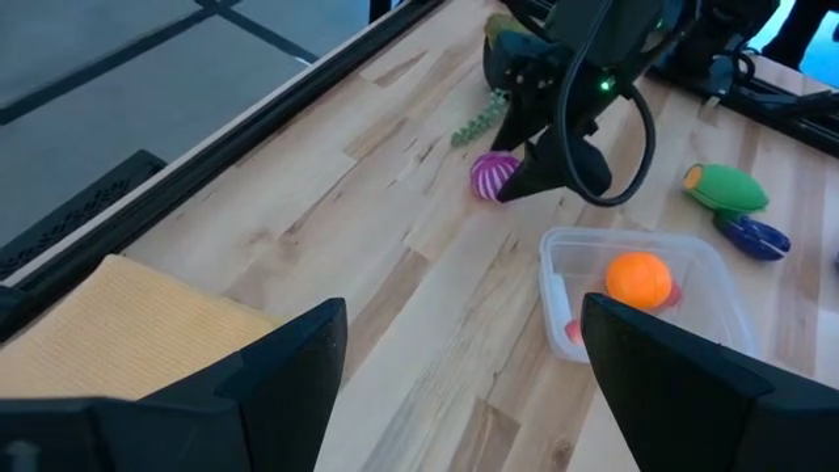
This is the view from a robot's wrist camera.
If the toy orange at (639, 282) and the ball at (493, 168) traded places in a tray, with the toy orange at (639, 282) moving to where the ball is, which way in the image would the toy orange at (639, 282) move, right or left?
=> left
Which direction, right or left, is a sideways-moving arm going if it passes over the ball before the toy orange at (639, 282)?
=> right
